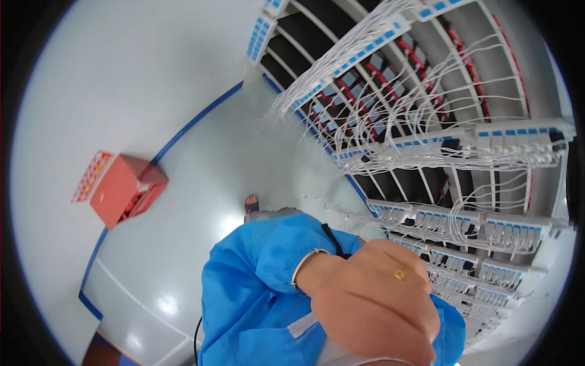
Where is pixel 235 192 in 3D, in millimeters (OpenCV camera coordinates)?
(-418, 59, 1238)

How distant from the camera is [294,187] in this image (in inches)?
53.86

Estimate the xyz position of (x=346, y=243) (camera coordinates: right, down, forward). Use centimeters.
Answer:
(14.4, 17.3, 50.7)

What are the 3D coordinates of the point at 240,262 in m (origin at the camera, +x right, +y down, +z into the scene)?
(-0.088, 0.123, 0.265)

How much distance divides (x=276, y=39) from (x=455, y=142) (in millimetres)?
830

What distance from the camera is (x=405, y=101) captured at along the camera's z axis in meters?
0.537

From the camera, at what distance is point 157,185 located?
86.5 centimetres

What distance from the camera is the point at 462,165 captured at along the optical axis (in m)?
0.337

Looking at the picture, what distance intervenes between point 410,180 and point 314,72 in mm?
679

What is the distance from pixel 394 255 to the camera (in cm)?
11.2

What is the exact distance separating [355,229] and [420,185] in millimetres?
854

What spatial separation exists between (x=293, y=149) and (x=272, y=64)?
0.591 m

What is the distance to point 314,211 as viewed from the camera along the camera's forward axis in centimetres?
145.9

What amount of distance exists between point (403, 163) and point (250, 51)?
2.783ft

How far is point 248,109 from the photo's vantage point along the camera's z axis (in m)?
1.192

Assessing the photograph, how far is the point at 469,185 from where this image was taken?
587 millimetres

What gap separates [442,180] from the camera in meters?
0.715
